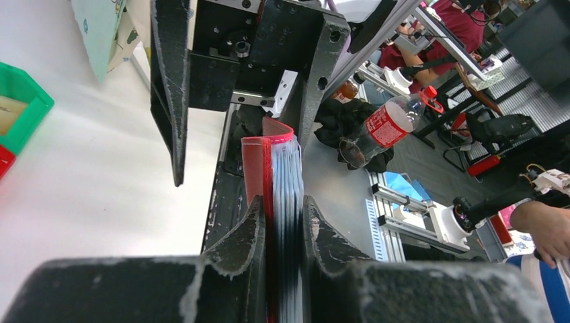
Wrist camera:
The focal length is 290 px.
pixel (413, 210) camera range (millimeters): 1001
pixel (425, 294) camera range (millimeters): 32
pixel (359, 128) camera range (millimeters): 867
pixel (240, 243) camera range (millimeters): 85
